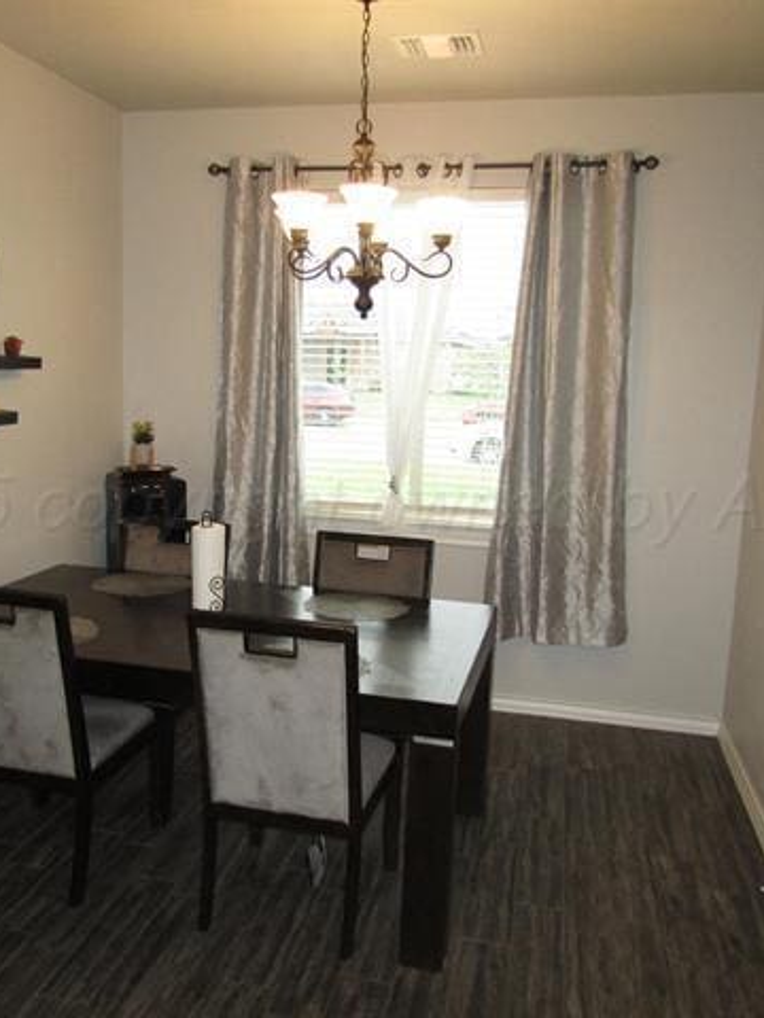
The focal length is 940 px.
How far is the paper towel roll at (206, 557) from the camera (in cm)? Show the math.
Endpoints: (208, 514), (208, 611)
True span ≈ 31.0 cm
Apparent span = 611 - 514 = 97 px
Depth = focal length × true span / apparent span = 940 × 31.0 / 97 = 300.4 cm
